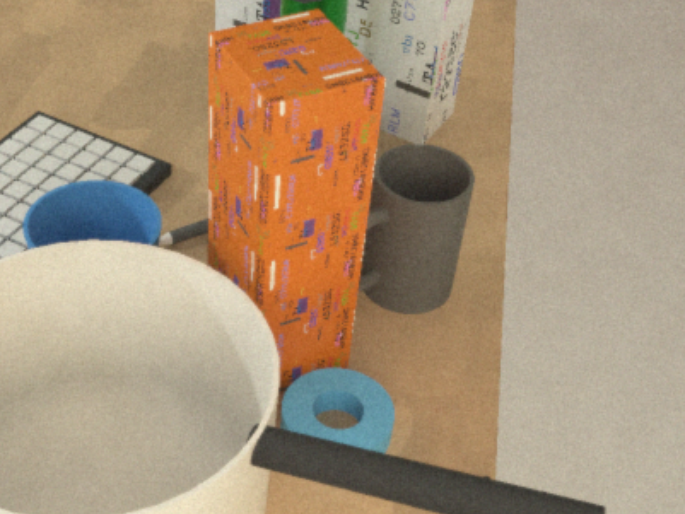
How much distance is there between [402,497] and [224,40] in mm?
263

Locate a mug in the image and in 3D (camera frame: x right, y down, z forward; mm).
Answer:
(415, 231), at (48, -16, 753)

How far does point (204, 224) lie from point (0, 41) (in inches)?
12.59

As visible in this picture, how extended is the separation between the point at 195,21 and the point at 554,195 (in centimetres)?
120.4

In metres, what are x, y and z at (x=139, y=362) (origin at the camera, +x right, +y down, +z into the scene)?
(-0.129, 0.067, 0.721)

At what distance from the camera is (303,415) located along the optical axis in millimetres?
700

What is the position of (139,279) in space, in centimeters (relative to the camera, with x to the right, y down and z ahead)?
(-12.1, 1.3, 67.5)

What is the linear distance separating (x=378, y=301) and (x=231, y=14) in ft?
1.034

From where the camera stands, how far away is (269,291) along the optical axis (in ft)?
2.195

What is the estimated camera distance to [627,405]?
1.772 m

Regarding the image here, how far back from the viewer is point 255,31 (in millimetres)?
633

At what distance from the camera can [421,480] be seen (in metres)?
0.533

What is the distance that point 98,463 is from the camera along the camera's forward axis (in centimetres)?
67.7

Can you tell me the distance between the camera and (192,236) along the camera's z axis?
83.9 centimetres

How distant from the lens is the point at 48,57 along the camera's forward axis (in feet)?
3.310

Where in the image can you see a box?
[292,178]

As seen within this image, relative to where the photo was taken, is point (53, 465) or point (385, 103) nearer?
point (53, 465)
